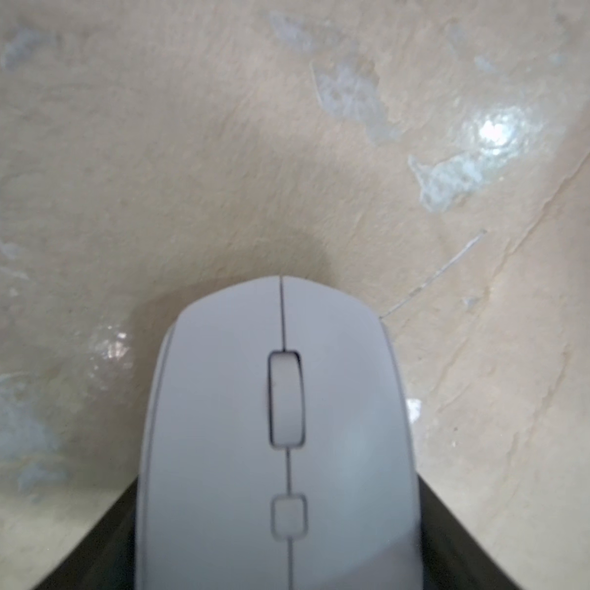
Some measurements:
> Give the distance from the end effector fingertips to the white mouse at pixel (279, 488).
3.7 cm
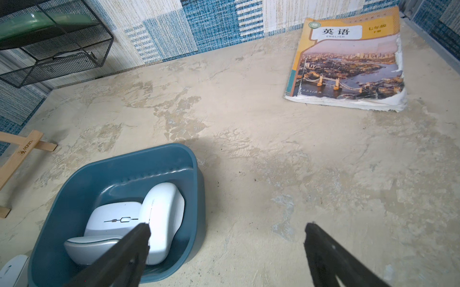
> Give the distance from the end effector fingertips to the teal storage box at pixel (118, 178).
31.2 cm
